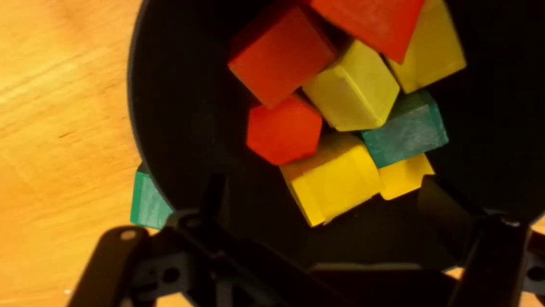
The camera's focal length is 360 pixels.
The camera's distance to the yellow block @ (337, 182) comes out to 0.17 meters.
The camera's distance to the spot at pixel (370, 241) comes out to 0.19 meters.
By my estimate, the spot at pixel (132, 300) is 0.09 meters from the camera.
The direct distance between the spot at pixel (413, 233) and the yellow block @ (337, 182) works out to 0.05 meters.
